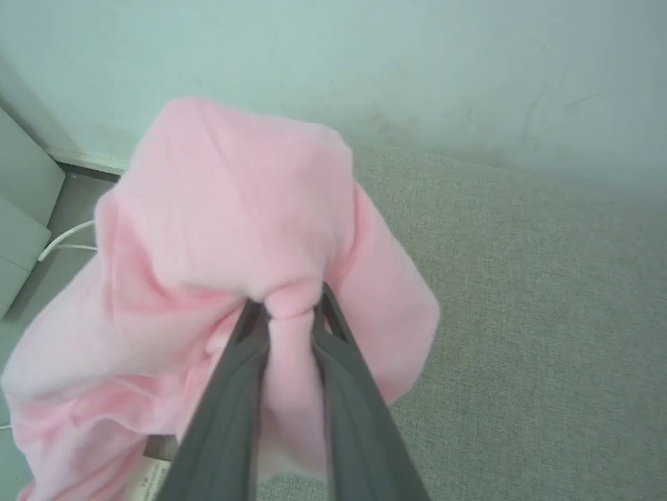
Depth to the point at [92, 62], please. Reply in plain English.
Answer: Seen from the camera, the point at [92, 62] lies at a depth of 47.4 centimetres.
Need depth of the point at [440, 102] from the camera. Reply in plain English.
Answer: Along the camera's viewing axis, the point at [440, 102] is 38.2 centimetres out.
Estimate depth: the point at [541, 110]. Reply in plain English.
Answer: The camera is separated from the point at [541, 110] by 35.8 centimetres.
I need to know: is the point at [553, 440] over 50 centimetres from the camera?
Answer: nope
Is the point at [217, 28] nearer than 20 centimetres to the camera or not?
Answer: nope
